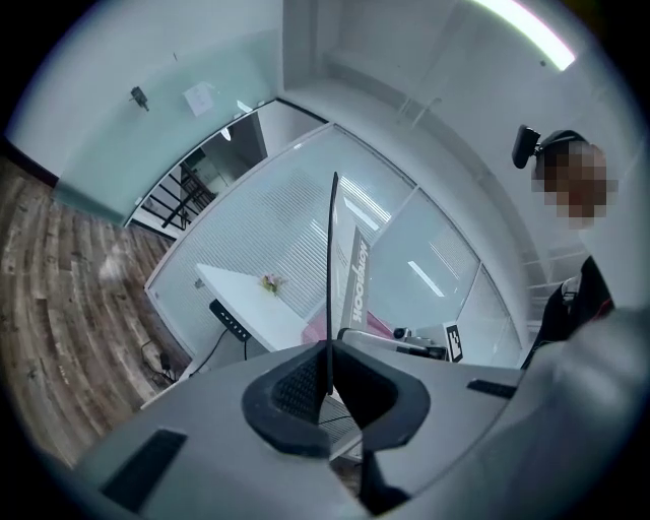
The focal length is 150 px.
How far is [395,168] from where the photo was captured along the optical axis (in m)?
1.237

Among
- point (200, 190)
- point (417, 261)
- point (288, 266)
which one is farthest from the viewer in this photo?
point (200, 190)

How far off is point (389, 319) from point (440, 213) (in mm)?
1103

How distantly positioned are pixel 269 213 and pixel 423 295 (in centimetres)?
132.0

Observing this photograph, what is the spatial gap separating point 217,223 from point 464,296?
7.133 ft

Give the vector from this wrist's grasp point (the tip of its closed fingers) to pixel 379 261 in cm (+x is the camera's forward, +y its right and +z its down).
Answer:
(97.8, 37.1, -5.9)

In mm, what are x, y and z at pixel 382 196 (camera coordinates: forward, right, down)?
(1192, 461, -554)

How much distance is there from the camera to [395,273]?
3.575ft

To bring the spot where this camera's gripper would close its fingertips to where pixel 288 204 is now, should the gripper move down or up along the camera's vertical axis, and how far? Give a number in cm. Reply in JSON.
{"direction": "up", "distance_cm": 47.4}

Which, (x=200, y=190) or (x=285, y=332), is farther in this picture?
(x=200, y=190)

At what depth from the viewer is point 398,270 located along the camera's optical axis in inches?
43.18

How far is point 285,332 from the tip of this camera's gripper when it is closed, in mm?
486

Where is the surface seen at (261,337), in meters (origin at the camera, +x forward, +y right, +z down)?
(0.362, -0.173, 0.198)

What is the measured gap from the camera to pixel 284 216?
1041 millimetres

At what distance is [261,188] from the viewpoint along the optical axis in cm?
104.3

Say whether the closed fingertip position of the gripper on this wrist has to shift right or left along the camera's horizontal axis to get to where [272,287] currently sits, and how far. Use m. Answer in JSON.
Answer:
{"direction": "left", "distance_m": 0.324}

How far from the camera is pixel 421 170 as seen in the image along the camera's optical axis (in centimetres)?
127.4

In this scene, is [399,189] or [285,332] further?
[399,189]

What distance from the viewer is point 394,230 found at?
114.7cm

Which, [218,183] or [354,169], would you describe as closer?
[354,169]

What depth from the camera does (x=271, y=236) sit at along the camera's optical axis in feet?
3.294

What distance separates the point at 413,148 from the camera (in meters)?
1.317

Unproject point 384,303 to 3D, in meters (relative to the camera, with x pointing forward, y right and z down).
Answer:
(1.042, 0.407, 0.293)

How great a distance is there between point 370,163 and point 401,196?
425 mm

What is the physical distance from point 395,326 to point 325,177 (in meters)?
1.276

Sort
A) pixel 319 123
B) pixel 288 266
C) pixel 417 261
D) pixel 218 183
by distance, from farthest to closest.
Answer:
pixel 218 183, pixel 319 123, pixel 417 261, pixel 288 266

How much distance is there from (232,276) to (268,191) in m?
0.777
